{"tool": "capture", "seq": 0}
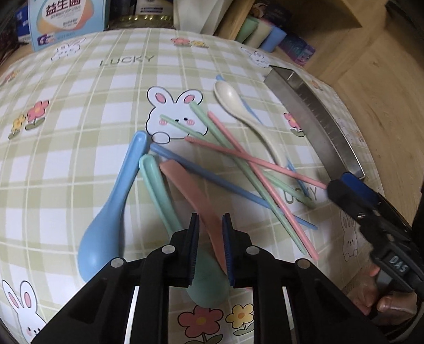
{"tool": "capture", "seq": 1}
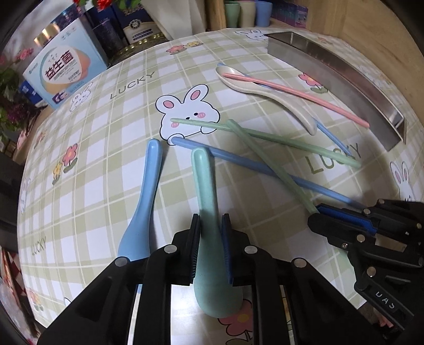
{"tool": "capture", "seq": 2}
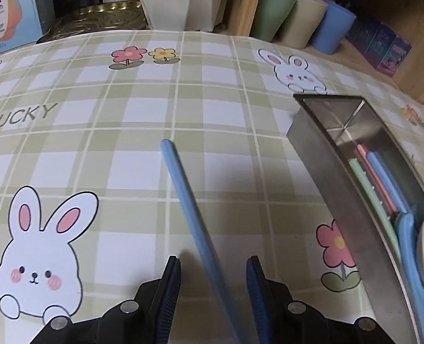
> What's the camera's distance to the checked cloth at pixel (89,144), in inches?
6.5 inches
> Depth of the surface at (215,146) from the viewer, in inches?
7.1 inches
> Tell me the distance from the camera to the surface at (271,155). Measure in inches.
7.2 inches
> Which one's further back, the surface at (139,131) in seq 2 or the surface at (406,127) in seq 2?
The surface at (406,127) in seq 2
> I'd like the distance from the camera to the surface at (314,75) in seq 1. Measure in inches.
7.1 inches
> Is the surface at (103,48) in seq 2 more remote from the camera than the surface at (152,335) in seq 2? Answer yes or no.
Yes
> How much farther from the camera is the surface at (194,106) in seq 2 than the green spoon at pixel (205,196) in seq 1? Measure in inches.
2.6 inches
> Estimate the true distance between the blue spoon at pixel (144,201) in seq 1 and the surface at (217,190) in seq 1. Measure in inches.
2.7 inches
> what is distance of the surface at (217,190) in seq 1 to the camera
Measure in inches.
5.6 inches
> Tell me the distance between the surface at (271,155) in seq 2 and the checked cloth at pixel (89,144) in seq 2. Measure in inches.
5.5 inches
